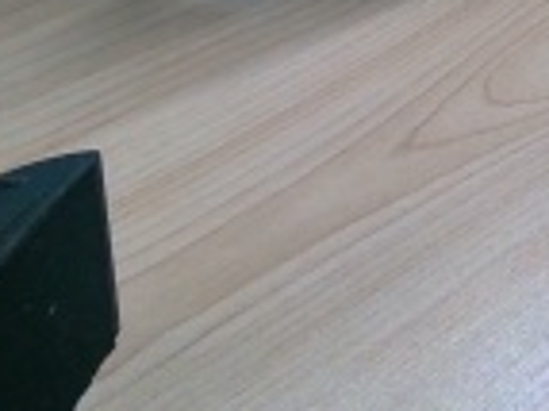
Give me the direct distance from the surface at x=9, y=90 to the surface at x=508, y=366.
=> about 5.8 inches
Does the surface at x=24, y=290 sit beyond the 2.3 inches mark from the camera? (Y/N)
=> Y
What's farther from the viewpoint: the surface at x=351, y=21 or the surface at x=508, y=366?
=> the surface at x=351, y=21
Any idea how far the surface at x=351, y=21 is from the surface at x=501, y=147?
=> about 2.6 inches
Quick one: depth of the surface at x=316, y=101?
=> about 8.5 inches
